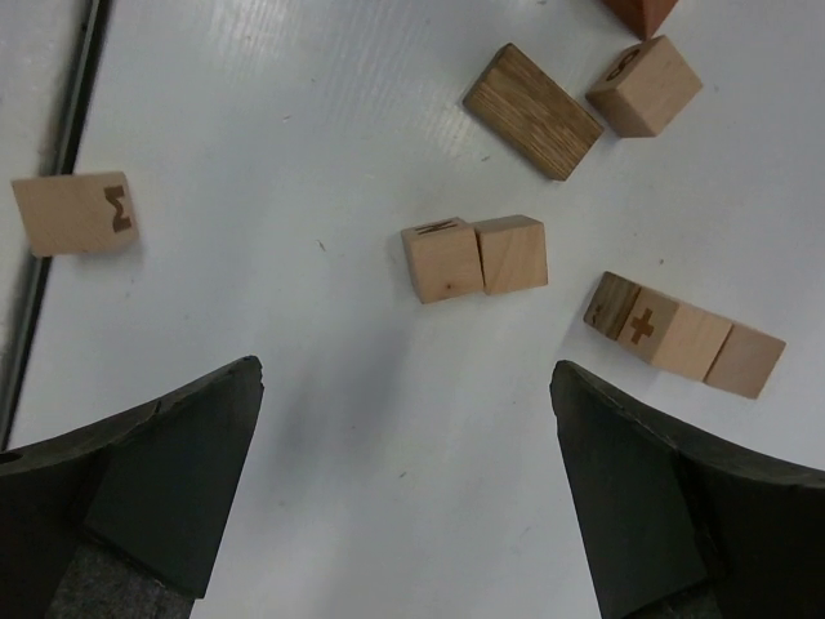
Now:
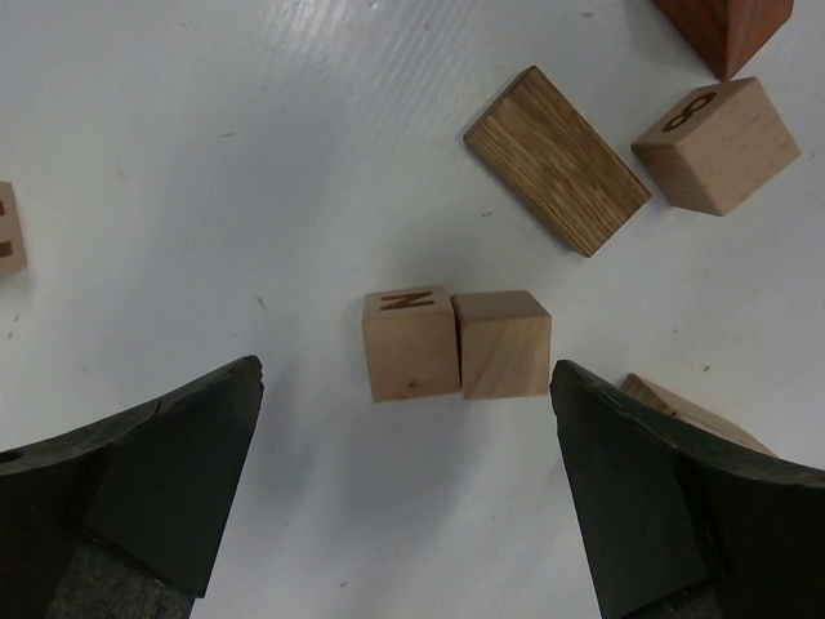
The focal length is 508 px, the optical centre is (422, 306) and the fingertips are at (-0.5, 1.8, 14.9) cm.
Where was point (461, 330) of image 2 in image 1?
[480, 239]
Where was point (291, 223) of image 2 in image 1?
[341, 181]
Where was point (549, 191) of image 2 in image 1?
[531, 134]
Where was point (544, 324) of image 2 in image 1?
[539, 231]
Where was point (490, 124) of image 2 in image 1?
[483, 88]
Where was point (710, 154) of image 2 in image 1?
[641, 92]
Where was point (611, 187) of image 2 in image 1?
[575, 126]
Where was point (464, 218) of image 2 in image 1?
[469, 163]
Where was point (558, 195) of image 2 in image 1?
[538, 136]
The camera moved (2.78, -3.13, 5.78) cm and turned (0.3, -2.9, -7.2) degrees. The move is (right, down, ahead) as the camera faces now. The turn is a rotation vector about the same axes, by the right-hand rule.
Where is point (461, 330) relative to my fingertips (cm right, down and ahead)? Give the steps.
In image 1: (480, 239)
Lens distortion: small
Corrected for the turn = (480, 239) rotated by (-0.3, 2.9, 7.2) degrees = (514, 251)
Parallax in y = 251 - 330 = -79 px
Pixels from centre = 251 - 306 = -55 px
Depth = (focal length · move down - pixels from centre · move ahead) / parallax = (508 · (-3.13) - (-55) · 5.78) / (-79) = (-1590.04 - (-317.9)) / (-79) = -1272.14 / (-79) = 16.1 cm
Right of the camera = (x - centre x) · depth / focal length = (461 - 422) · 16.1 / 508 = 1.2 cm
Down from the camera = (y - centre y) · depth / focal length = (330 - 306) · 16.1 / 508 = 0.8 cm
From the fingertips = (right, down, depth) - fingertips = (1.2, 0.8, 16.1) - (-0.5, 1.8, 14.9) = (1.7, -1.0, 1.2) cm
Between the fingers? no
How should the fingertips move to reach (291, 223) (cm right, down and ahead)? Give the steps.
In image 1: (341, 181)
Lens distortion: small
Corrected for the turn = (341, 181) rotated by (-0.3, 2.9, 7.2) degrees = (383, 177)
Parallax in x = 383 - 291 = 92 px
Pixels from centre = 383 - 422 = -39 px
Depth = (focal length · move right - pixels from centre · move ahead) / parallax = (508 · 2.78 - (-39) · 5.78) / 92 = (1412.24 - (-225.42)) / 92 = 1637.66 / 92 = 17.8 cm
Right of the camera = (x - centre x) · depth / focal length = (291 - 422) · 17.8 / 508 = -4.6 cm
Down from the camera = (y - centre y) · depth / focal length = (223 - 306) · 17.8 / 508 = -2.9 cm
From the fingertips = (right, down, depth) - fingertips = (-4.6, -2.9, 17.8) - (-0.5, 1.8, 14.9) = (-4.1, -4.7, 2.9) cm
Between the fingers? no
